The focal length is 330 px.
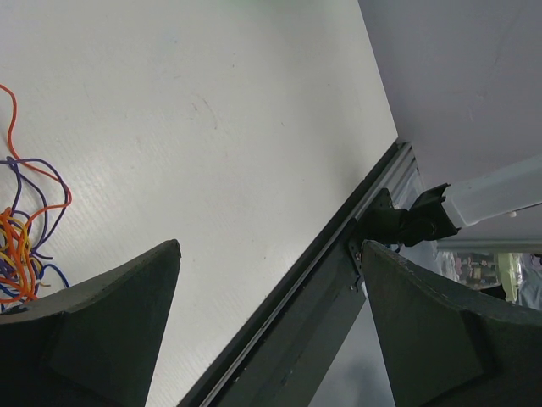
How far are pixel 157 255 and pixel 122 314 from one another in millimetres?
31

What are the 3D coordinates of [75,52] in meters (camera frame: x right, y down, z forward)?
(-0.160, -0.126, 0.266)

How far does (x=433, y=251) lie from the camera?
0.868 meters

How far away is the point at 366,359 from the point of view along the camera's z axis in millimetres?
569

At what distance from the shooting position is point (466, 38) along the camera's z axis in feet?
2.109

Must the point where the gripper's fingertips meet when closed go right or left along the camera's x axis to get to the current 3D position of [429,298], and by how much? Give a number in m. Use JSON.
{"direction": "right", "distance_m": 0.042}

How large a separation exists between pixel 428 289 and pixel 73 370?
8.8cm

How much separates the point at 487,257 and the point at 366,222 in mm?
482

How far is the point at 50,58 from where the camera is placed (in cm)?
25.3

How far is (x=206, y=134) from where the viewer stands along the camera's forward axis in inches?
14.10

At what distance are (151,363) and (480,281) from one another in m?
0.977

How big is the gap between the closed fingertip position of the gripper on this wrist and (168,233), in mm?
193

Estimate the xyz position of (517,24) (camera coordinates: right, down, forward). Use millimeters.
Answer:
(441, -334, 596)

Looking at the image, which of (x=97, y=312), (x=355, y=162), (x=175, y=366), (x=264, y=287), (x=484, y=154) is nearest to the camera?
(x=97, y=312)

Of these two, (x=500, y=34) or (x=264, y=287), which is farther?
(x=500, y=34)

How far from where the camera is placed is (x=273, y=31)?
0.454 metres

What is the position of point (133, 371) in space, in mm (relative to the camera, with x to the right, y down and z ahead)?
(-43, 50, 101)

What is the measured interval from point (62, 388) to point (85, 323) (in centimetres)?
1.3

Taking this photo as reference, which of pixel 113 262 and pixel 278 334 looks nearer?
pixel 113 262

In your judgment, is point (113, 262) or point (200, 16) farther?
point (200, 16)

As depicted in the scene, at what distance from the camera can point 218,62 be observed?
37.8cm

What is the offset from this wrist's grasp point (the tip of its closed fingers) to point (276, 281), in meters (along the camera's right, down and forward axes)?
(0.006, 0.074, 0.273)

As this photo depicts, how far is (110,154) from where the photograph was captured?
281mm

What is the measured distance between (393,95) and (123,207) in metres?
0.682

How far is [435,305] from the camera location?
0.267 feet

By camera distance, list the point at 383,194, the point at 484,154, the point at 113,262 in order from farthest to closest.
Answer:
the point at 484,154, the point at 383,194, the point at 113,262

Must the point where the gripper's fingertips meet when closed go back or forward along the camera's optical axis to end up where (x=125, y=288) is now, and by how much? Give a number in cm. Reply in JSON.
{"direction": "back", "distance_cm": 5.4}
